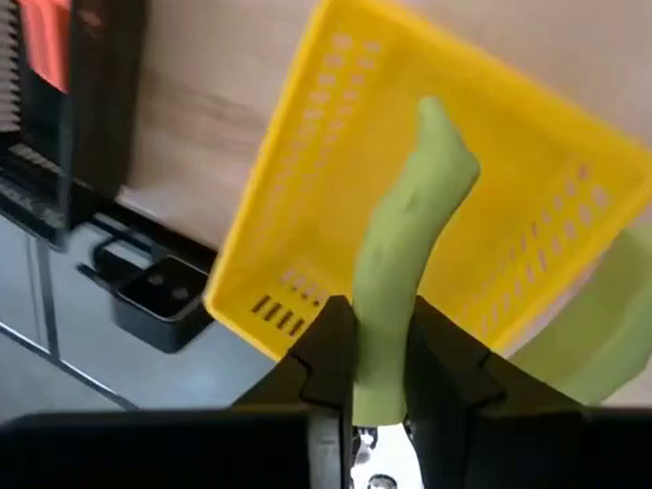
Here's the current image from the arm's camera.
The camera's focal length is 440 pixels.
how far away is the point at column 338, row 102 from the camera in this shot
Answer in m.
It's 0.175 metres away.

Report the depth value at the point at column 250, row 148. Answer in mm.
Estimated at 234 millimetres.

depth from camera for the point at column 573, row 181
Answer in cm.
The depth is 16.2 centimetres.

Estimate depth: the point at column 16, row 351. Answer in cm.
Looks like 231.0 centimetres.

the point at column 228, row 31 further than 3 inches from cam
yes

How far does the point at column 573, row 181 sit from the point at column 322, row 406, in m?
Around 0.146 metres, point to point.

